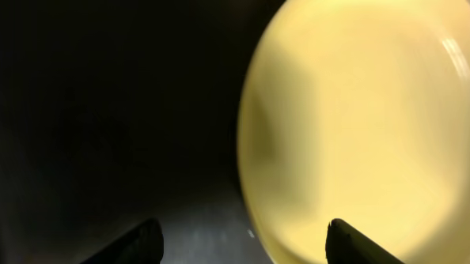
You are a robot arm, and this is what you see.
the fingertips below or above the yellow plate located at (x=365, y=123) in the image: Below
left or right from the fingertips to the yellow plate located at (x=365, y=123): Right
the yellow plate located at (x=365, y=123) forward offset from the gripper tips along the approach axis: 3in
